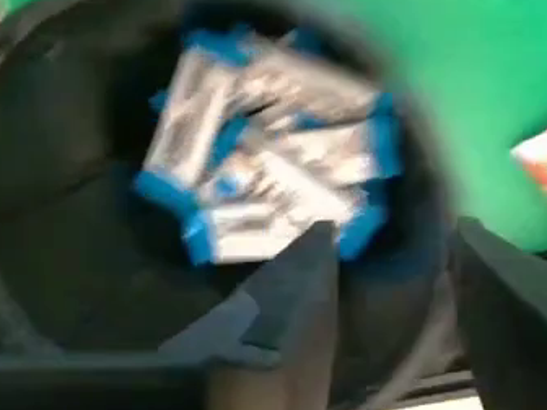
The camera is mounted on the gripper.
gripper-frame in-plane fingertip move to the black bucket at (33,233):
left by 0.14 metres and down by 0.05 metres
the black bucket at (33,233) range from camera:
0.22 metres
